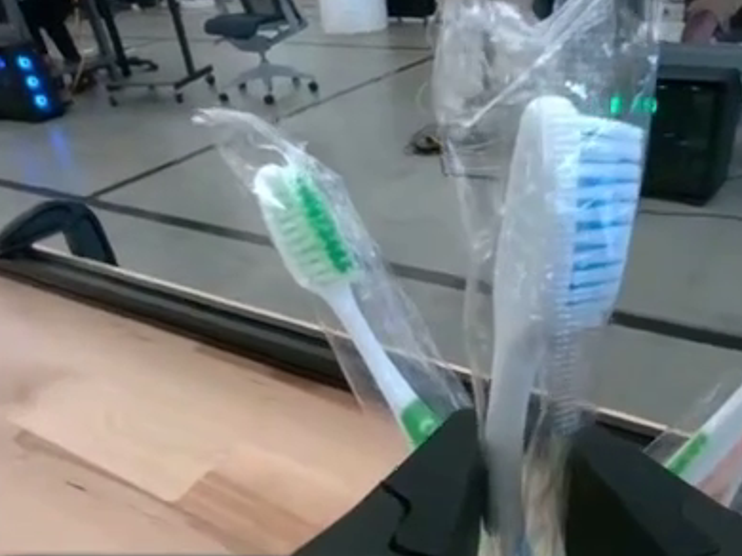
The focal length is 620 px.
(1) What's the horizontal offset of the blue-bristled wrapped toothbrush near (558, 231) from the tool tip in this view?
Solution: The left/right gap between the gripper fingers and the blue-bristled wrapped toothbrush near (558, 231) measures 0.3 cm to the right.
